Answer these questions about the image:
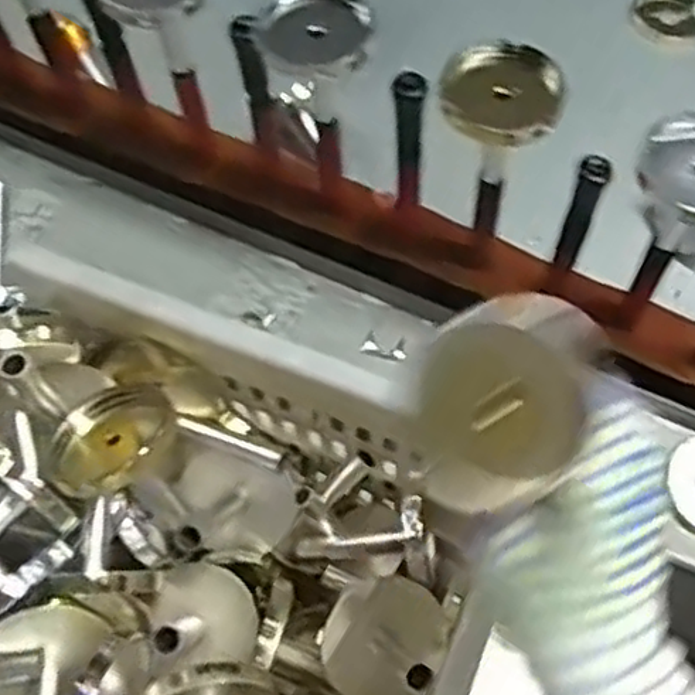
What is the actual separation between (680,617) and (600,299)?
0.260 meters

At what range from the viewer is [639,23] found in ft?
2.386

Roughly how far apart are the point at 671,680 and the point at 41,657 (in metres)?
0.263

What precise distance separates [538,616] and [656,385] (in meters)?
0.306

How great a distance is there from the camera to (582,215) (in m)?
0.496

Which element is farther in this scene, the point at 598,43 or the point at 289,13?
the point at 598,43

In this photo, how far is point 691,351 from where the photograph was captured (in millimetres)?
548

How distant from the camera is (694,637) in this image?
25.62 inches

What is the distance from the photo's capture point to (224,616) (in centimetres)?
49.5

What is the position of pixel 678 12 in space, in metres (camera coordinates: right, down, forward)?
(0.279, -0.283, 0.717)

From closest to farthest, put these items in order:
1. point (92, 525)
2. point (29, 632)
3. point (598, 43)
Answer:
point (29, 632) < point (92, 525) < point (598, 43)

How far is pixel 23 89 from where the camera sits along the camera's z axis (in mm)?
704

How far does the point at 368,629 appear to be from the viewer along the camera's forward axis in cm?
46.8

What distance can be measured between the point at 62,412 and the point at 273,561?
0.140 metres

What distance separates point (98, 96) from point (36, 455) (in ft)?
1.029

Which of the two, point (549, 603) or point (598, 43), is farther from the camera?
point (598, 43)

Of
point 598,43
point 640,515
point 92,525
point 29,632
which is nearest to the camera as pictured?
point 640,515

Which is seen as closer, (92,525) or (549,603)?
(549,603)

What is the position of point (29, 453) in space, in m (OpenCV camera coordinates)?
(-0.153, 0.051, 0.465)

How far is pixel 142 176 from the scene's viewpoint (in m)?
0.709

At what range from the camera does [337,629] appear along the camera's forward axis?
1.522 feet

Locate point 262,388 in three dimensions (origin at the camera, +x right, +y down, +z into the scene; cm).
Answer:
(-4.6, 2.2, 51.3)

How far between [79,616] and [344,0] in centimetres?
33.6
